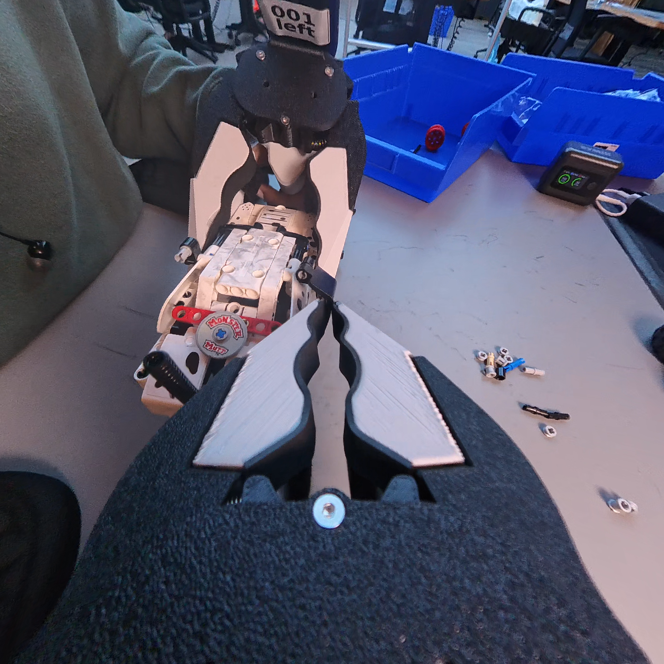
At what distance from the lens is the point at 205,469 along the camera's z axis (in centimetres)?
6.3

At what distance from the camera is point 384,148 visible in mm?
345

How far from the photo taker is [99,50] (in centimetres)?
25.6

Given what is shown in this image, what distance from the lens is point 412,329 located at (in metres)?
0.248

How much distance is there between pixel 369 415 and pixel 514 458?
0.035m

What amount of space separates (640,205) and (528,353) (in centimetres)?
34.3

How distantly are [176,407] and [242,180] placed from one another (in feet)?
0.486

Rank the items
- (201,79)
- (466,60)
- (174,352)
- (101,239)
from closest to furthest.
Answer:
(174,352) < (101,239) < (201,79) < (466,60)

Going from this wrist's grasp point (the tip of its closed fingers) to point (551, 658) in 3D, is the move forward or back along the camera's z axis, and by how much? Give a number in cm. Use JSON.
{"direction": "back", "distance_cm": 11.6}

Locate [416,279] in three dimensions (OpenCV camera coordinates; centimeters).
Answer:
(8.7, -5.4, 28.7)

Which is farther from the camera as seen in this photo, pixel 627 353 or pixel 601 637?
pixel 627 353

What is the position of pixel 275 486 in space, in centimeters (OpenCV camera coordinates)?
(-1.5, 4.0, 7.3)

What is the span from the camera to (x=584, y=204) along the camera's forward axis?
40.7cm

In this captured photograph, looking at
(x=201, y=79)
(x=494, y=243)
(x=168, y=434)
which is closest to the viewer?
(x=168, y=434)

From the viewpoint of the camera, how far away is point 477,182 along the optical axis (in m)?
0.426

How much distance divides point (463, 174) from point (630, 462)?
418 millimetres

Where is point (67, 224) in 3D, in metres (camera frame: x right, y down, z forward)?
(-0.209, -0.084, 0.220)

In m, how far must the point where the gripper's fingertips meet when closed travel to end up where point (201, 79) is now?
0.292

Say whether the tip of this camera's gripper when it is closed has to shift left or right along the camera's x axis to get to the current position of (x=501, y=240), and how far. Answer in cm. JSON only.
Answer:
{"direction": "right", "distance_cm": 20.7}

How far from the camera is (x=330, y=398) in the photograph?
0.204m

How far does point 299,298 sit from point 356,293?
120 millimetres

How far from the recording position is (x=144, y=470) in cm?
6.2

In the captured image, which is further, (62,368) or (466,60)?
(466,60)

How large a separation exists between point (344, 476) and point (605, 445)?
192mm

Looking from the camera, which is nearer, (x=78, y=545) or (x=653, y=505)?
(x=78, y=545)

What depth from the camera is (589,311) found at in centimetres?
28.2

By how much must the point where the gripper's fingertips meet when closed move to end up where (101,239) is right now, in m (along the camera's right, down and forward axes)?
(-0.209, -0.069, 0.100)
